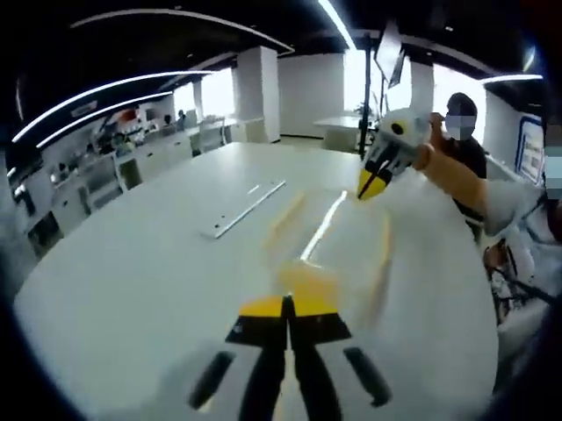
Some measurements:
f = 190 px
Operator: Guess how far the long white table at column 132, row 263 is from the lens. A rough figure will do.
Robot: 10 in.
Operator: the spot at column 192, row 87 or the spot at column 245, row 256 nearer to camera
Robot: The spot at column 245, row 256.
Operator: Depth reading at the spot at column 219, row 322? A rough figure will do.
Robot: 8 in.
Operator: Tell me the distance from the viewpoint to the spot at column 404, row 182. A rough figure will do.
Robot: 22 in.
Operator: What's the camera depth reading for the spot at column 162, row 253? A rough figure will do.
Robot: 12 in.
Operator: Estimate depth: the spot at column 311, row 136. A rough figure will do.
Robot: 195 in.
Operator: What distance separates the spot at column 298, row 270 from the camera? A rough figure will do.
Robot: 11 in.
